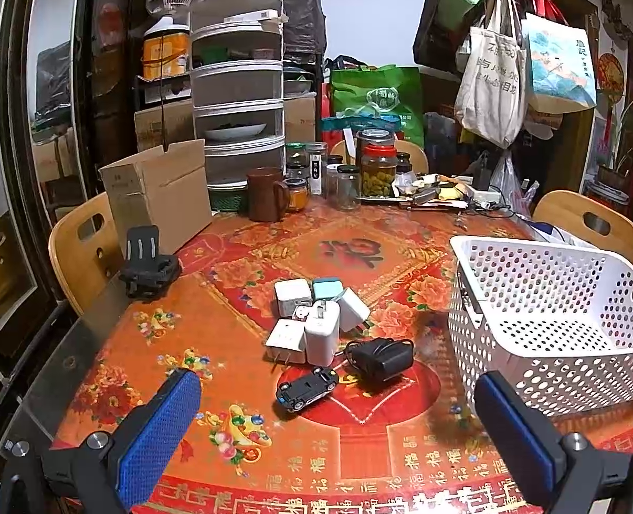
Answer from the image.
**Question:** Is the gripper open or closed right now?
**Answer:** Open.

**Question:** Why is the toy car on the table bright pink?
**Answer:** It's black, not pink.

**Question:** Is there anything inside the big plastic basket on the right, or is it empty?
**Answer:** The basket looks empty.

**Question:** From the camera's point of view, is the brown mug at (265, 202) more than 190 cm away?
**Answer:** no

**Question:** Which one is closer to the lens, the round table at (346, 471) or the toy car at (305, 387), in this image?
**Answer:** round table

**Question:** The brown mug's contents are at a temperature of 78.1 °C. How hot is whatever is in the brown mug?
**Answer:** The contents of the brown mug are at 78.1 °C.

